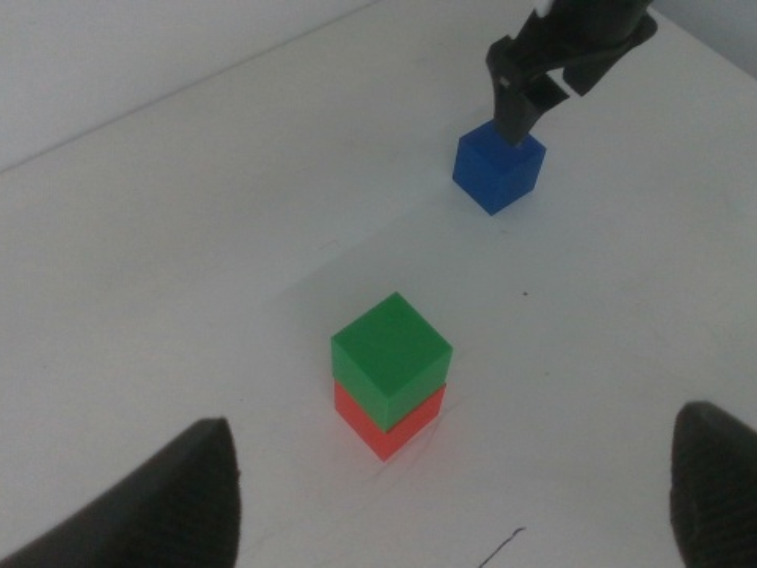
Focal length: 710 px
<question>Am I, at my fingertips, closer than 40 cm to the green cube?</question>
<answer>Yep</answer>
